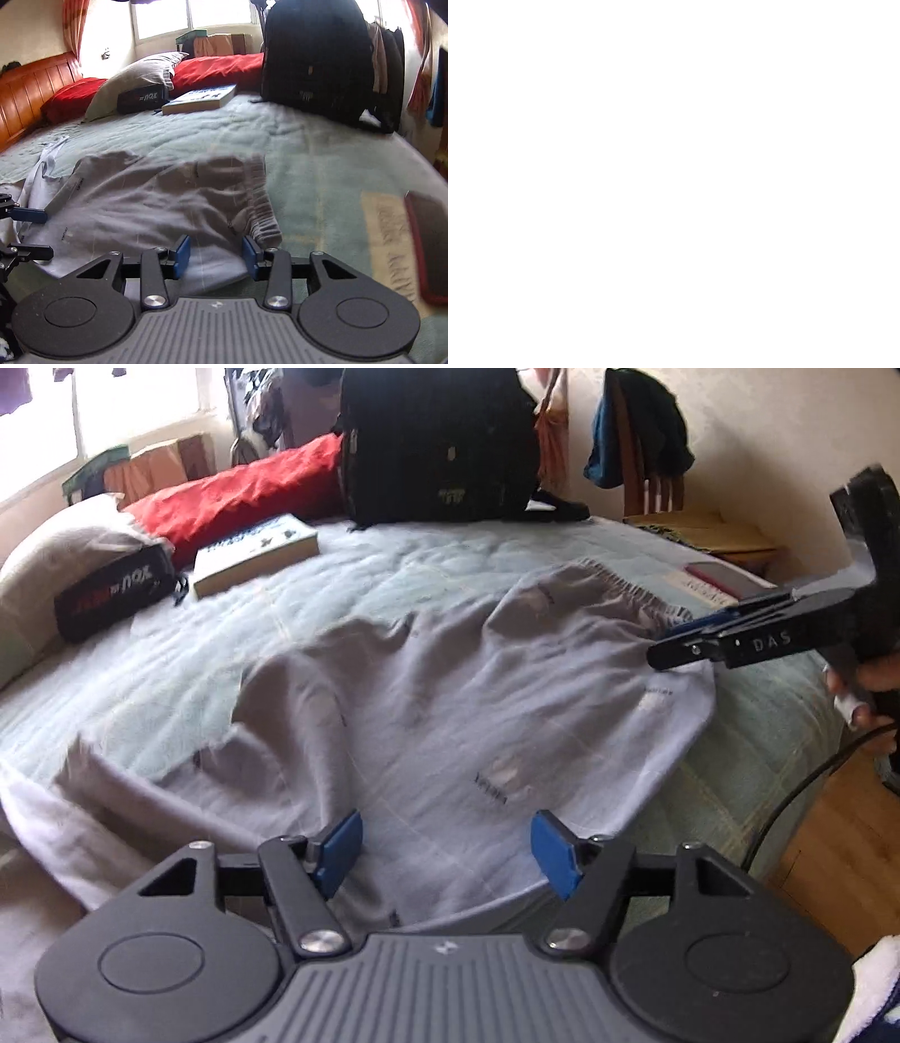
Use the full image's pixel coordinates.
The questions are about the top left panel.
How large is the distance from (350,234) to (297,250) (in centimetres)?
5.8

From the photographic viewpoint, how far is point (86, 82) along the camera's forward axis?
1.048 m

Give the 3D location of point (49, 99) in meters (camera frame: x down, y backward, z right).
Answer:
(-0.593, -0.897, -1.062)

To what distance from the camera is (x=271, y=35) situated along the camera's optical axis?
48.0 centimetres

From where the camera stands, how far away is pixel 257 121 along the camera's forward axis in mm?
413

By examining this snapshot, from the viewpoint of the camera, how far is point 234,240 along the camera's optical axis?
0.164 meters

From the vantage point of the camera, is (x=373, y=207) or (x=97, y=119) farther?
(x=97, y=119)

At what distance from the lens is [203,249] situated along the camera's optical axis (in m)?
0.163

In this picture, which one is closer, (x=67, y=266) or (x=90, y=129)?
(x=67, y=266)

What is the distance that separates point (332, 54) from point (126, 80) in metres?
0.745

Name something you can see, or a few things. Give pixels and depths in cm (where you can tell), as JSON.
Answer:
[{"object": "black backpack", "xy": [321, 55], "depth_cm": 39.2}, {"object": "red-cased phone", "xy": [431, 246]}, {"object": "pale green bedspread", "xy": [321, 157], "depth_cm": 28.0}, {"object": "thick book", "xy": [201, 99], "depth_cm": 54.6}]

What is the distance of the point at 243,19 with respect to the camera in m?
1.766

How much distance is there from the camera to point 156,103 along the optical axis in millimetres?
643

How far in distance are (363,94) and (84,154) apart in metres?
0.688

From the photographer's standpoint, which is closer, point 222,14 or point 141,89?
point 141,89

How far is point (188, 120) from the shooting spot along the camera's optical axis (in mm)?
451

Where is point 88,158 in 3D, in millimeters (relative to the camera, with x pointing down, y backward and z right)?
(-52, -266, -194)

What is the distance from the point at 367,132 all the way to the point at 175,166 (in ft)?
1.351
